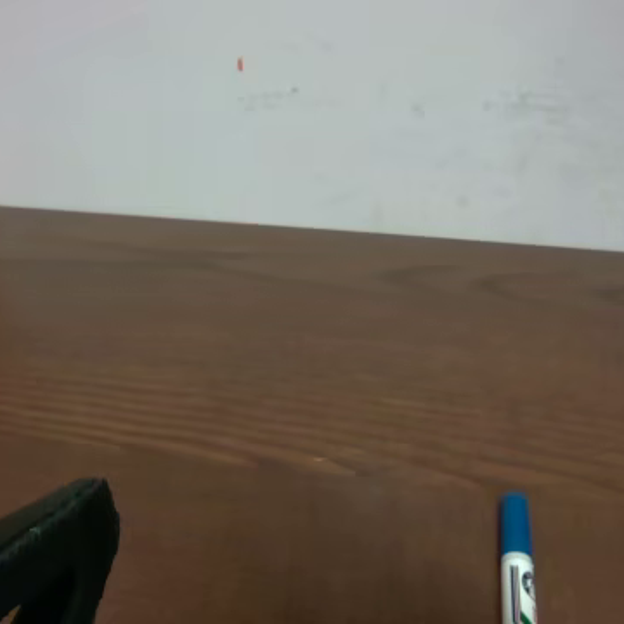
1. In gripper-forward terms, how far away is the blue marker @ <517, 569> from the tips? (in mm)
110 millimetres ahead.
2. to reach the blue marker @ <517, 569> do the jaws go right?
Yes
